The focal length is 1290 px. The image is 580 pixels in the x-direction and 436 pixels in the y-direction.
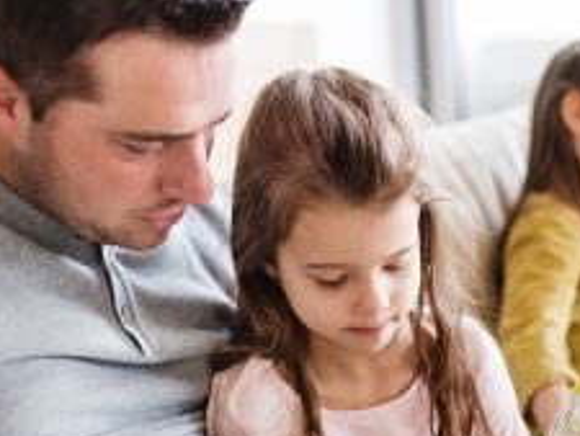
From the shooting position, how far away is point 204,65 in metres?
1.15

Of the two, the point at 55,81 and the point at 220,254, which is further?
the point at 220,254

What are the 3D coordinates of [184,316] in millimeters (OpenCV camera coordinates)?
(-106, 99, 1317)

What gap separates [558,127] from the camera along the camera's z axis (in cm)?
196

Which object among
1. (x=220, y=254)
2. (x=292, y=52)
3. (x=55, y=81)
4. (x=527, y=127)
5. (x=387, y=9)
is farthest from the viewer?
(x=387, y=9)

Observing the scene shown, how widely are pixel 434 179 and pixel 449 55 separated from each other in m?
3.04

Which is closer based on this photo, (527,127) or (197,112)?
(197,112)

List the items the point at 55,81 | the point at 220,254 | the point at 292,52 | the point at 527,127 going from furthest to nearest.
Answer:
the point at 292,52 → the point at 527,127 → the point at 220,254 → the point at 55,81

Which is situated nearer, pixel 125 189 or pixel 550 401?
pixel 125 189

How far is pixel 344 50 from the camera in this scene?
4.25m

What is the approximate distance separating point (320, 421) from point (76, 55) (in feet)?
1.42

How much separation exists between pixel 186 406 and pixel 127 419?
0.27 ft

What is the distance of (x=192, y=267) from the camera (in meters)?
1.37

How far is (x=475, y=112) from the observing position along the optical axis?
4.37 m

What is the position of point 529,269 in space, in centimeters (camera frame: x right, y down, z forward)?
(35, 7, 184)

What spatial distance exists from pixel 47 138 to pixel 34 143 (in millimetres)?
18

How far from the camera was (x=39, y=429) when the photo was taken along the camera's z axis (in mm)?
1132

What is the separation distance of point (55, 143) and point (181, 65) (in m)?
0.14

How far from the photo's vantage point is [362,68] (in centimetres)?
140

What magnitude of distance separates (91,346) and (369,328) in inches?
10.4

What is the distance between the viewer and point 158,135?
1149mm

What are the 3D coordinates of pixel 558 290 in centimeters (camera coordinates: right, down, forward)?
(38, 10, 181)

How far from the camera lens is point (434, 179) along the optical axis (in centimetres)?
130
